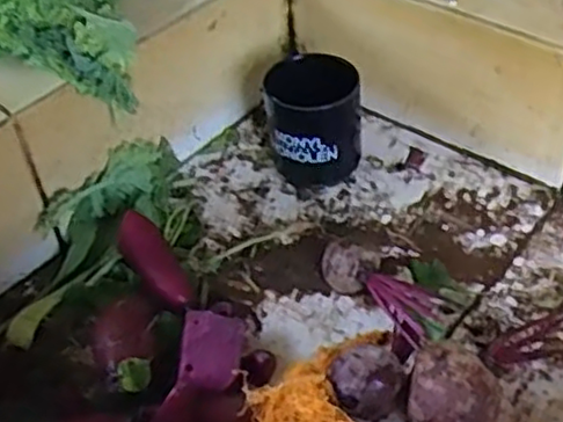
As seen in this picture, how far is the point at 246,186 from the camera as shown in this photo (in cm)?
72.1

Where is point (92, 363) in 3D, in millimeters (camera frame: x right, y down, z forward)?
(-139, 112, 574)

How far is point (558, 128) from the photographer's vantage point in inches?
25.01

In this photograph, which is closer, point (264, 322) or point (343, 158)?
point (264, 322)

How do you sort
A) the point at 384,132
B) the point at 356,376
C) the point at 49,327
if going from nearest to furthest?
the point at 356,376 → the point at 49,327 → the point at 384,132

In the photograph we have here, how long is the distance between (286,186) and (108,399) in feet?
0.905

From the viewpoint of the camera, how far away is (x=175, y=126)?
721 mm

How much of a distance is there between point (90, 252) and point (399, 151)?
0.297 m

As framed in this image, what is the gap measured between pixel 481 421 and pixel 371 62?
376mm

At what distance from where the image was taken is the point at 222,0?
70.2 cm

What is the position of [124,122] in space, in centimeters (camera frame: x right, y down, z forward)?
(-13.1, -7.4, 65.5)

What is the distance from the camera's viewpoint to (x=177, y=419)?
520 mm

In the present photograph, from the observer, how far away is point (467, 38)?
2.137 feet

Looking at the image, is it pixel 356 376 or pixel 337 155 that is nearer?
pixel 356 376

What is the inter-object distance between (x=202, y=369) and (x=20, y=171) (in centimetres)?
21.1

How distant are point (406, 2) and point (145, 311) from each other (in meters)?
0.331

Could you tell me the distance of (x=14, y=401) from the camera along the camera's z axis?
22.10 inches

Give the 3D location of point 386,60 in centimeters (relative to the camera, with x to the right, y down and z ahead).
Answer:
(9.8, -14.0, 72.4)

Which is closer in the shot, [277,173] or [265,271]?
[265,271]

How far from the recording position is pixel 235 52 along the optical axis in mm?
742

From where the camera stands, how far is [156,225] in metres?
0.666

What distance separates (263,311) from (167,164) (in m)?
0.177

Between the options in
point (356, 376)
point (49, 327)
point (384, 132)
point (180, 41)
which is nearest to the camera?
point (356, 376)
